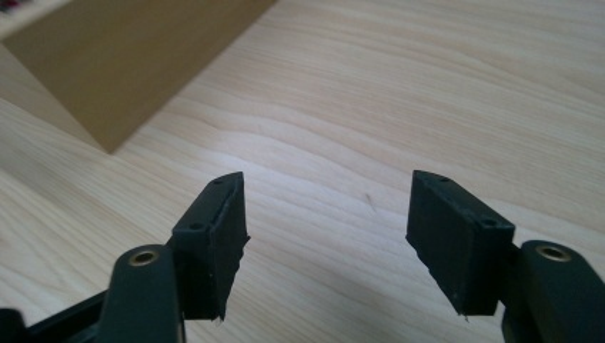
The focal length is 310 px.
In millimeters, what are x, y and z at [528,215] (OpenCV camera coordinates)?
(105, 20, 143)

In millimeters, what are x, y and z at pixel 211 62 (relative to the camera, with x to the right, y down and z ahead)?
(-64, -77, 219)

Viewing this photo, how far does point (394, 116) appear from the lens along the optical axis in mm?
182

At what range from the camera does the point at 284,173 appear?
16.4cm

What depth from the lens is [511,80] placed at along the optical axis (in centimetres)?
19.2

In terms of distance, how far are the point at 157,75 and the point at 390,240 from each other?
0.16 meters

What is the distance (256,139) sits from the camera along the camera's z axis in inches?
7.02

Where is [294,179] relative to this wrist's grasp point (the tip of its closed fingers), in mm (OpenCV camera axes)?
(-13, -2, 49)

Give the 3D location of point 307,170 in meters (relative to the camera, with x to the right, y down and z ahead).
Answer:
(0.003, 0.000, 0.164)

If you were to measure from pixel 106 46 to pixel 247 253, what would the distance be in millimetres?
123

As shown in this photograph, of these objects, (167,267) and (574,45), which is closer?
(167,267)

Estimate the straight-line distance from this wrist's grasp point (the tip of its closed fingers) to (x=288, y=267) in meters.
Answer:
0.04

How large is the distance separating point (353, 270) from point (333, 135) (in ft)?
0.25

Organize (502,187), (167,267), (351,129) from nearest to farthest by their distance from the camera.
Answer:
(167,267) → (502,187) → (351,129)

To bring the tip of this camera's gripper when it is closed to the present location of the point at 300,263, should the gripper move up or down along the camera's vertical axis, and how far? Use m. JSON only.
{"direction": "down", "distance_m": 0.034}

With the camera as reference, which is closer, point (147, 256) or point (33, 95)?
point (147, 256)

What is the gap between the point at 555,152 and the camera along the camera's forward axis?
0.16m

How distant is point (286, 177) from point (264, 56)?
10.5 centimetres

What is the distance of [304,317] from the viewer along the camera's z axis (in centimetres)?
12.5

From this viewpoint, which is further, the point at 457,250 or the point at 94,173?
the point at 94,173

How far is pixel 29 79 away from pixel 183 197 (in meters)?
0.09

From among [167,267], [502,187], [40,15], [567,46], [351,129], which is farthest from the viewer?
[567,46]

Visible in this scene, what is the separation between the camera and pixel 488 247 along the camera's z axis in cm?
6.8

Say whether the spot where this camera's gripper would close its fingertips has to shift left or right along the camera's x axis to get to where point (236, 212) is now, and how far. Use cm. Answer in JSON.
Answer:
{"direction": "left", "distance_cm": 2.7}

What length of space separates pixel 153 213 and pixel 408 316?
127 mm

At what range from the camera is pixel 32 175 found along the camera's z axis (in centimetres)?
17.3

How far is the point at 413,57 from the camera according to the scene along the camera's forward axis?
21.0 cm
